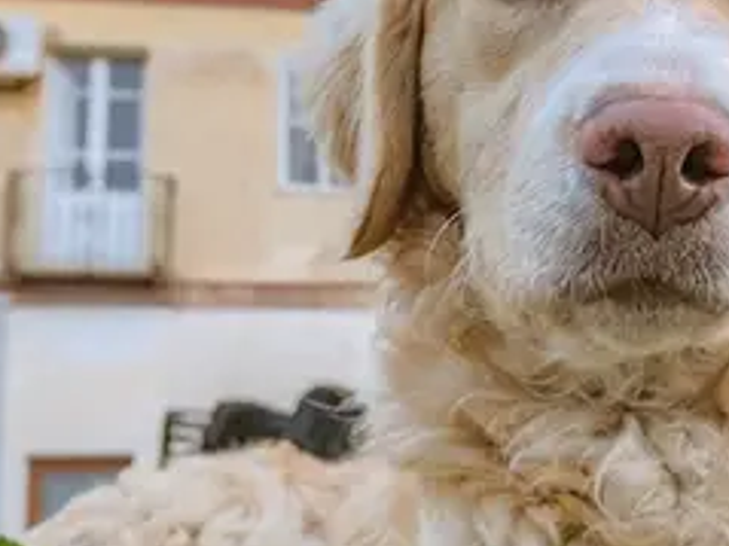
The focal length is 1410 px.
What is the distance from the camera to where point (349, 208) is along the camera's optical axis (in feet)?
6.71

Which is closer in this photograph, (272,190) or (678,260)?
(678,260)

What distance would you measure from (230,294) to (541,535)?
1107 cm

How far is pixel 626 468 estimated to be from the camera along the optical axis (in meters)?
1.59

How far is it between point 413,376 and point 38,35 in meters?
10.8

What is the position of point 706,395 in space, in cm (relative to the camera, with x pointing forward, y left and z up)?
(166, -41, -15)

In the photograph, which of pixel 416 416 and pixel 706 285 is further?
pixel 416 416

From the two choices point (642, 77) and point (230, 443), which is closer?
point (642, 77)

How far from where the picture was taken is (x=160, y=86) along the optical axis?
1245 cm

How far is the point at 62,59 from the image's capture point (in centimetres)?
1251

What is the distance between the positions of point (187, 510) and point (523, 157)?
1.17 m

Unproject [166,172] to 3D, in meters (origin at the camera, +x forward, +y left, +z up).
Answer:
(12.49, 1.68, 0.88)

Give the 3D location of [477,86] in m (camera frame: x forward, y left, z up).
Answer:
(1.77, -0.14, 0.23)

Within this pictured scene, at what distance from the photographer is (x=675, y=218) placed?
4.57ft

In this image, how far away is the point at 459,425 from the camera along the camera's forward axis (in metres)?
1.74

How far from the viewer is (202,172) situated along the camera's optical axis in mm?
12560

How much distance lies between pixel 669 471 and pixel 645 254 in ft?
0.97

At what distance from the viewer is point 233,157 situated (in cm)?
1257

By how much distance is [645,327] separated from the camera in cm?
147

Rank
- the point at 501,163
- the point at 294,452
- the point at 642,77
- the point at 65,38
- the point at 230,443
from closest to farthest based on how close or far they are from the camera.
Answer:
1. the point at 642,77
2. the point at 501,163
3. the point at 294,452
4. the point at 230,443
5. the point at 65,38

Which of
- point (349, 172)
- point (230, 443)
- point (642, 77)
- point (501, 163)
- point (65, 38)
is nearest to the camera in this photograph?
point (642, 77)

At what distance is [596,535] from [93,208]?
11303mm

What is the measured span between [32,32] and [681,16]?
11063 millimetres
